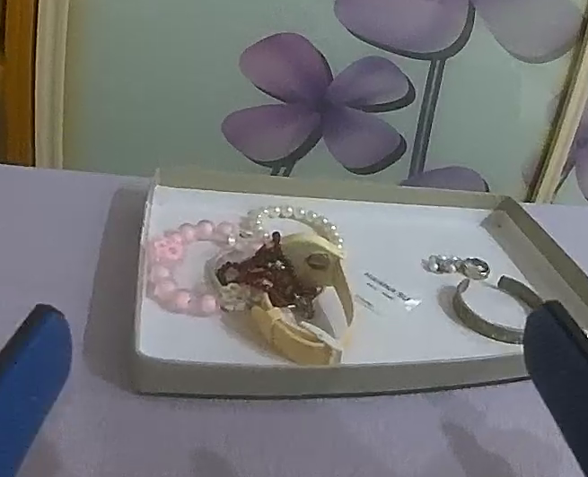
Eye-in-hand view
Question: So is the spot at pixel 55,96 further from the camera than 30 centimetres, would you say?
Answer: Yes.

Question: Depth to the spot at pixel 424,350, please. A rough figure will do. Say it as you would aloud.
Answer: Thirty-one centimetres.

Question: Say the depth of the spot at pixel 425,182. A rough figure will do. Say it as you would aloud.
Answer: Eighty-eight centimetres.

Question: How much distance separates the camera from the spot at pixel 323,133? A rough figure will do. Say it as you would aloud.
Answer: Eighty centimetres.

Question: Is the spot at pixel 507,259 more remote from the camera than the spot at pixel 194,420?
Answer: Yes.

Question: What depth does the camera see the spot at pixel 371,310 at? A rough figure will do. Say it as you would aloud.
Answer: Thirty-three centimetres.

